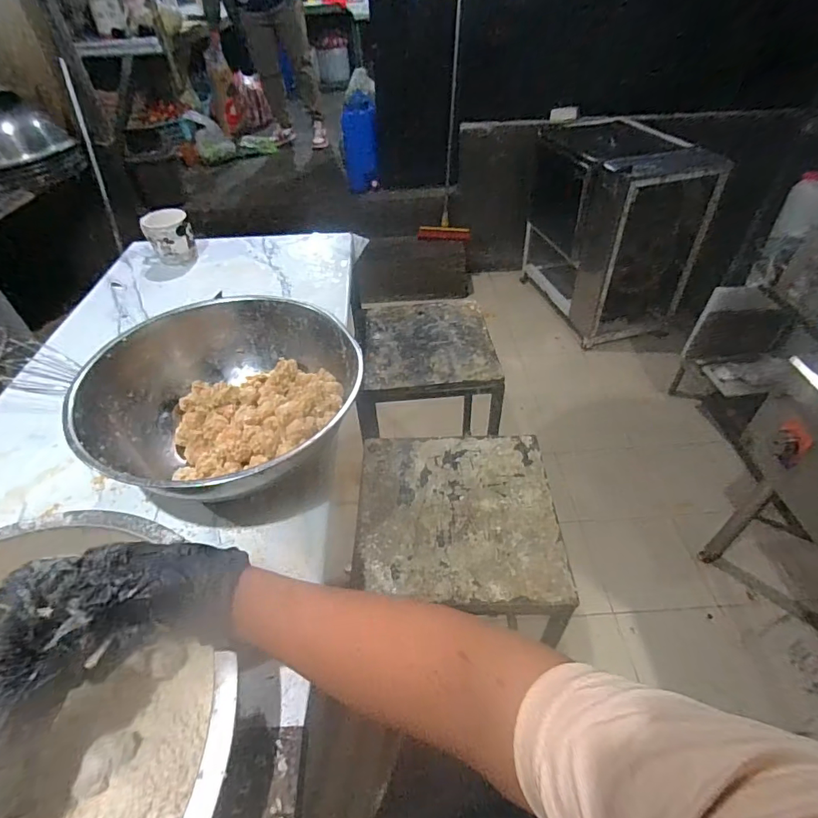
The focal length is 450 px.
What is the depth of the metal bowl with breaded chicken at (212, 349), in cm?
56.5
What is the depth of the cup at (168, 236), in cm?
95.6
